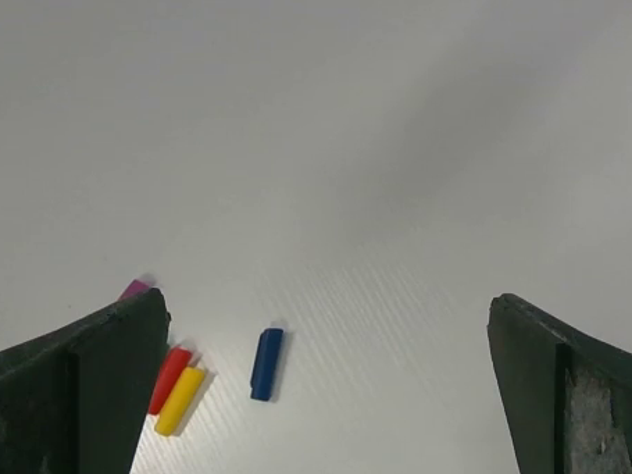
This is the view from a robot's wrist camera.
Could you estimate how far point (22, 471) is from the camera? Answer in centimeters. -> Roughly 8.8 centimetres.
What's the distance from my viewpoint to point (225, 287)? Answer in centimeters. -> Roughly 34.6 centimetres.
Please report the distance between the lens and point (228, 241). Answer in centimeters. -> Roughly 35.6 centimetres.
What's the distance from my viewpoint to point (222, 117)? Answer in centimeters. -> Roughly 38.9 centimetres.
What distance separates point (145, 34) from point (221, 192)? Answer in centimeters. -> Roughly 16.0 centimetres.
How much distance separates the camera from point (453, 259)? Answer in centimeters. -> Roughly 31.7 centimetres.
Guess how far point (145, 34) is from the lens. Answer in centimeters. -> Roughly 43.3 centimetres.
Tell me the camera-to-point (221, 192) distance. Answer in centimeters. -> Roughly 36.9 centimetres.
